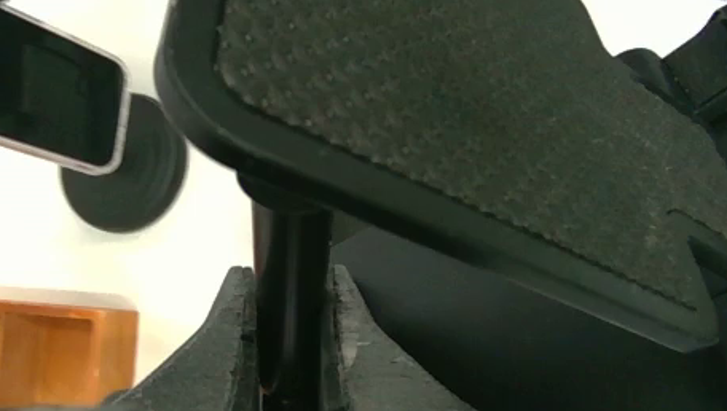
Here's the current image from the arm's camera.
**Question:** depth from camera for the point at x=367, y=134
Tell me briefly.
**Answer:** Close to 67 mm.

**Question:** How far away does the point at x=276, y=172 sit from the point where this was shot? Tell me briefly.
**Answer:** 62 mm.

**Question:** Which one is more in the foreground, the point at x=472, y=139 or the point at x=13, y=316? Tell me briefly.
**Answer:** The point at x=472, y=139, it seems.

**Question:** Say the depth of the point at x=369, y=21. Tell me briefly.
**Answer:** 76 mm.

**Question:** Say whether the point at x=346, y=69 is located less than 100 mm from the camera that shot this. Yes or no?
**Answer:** yes

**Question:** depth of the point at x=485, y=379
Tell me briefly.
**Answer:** Close to 119 mm.

